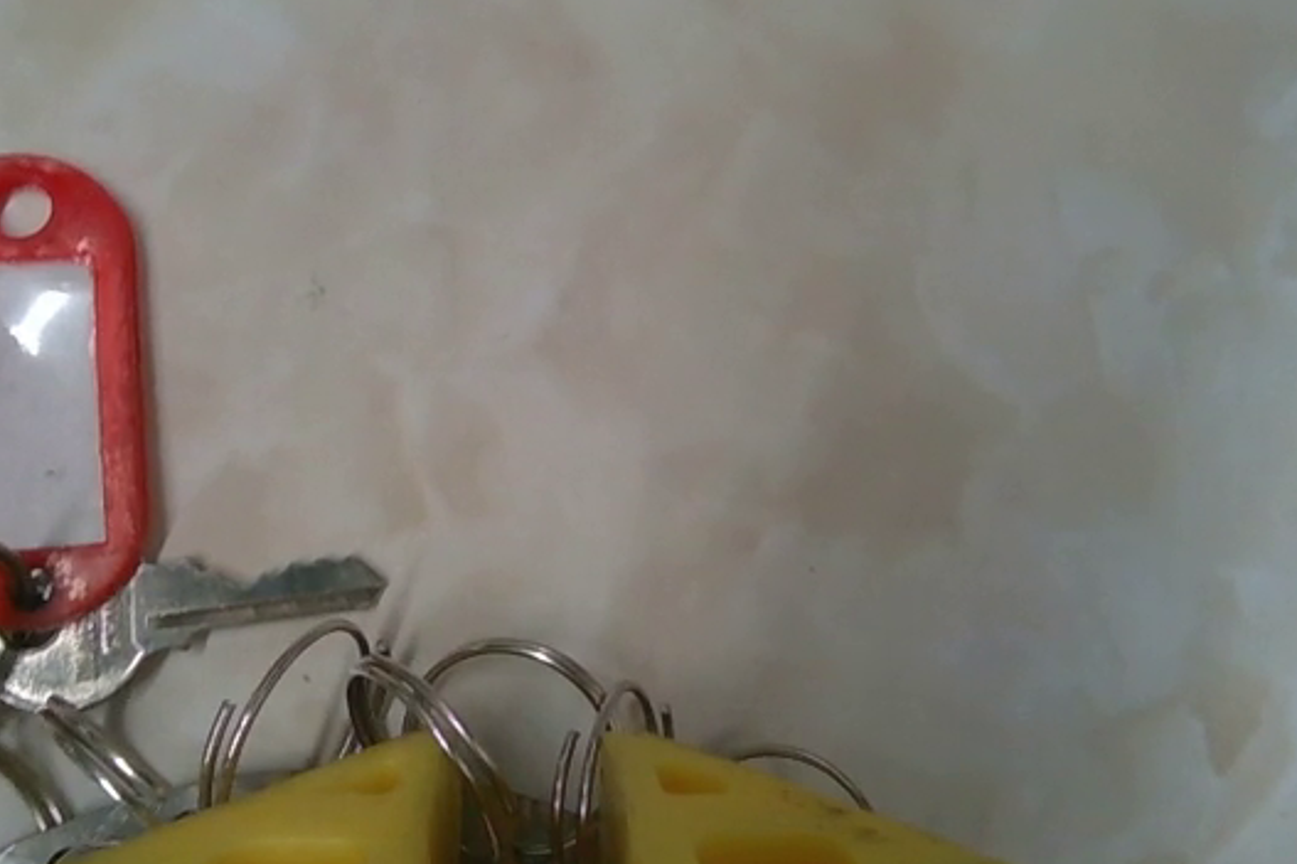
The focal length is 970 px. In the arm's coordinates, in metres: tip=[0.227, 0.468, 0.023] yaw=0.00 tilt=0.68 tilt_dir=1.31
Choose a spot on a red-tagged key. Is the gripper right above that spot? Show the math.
Red-tagged key: pixel (18, 392)
Spot straight below the gripper: (513, 764)
Gap right in the picture: about -0.052 m
Gap up in the picture: about 0.038 m
Picture right, in the arm's axes = (cos(yaw), sin(yaw)) = (cos(0.00), sin(0.00)) = (1.000, 0.000)
Picture up, in the arm's axes = (-sin(yaw), cos(yaw)) = (0.000, 1.000)
Move = gap right * picture right + gap up * picture up = -0.052 * (1.000, 0.000) + 0.038 * (0.000, 1.000) = (-0.052, 0.038) m
Goal = tip + move = (0.227, 0.468) + (-0.052, 0.038) = (0.175, 0.506) m
Length of the move = sqrt((-0.052)^2 + 0.038^2) = 0.064 m
Lined up (within 0.02 m)? 0.064 >= 0.02, so no
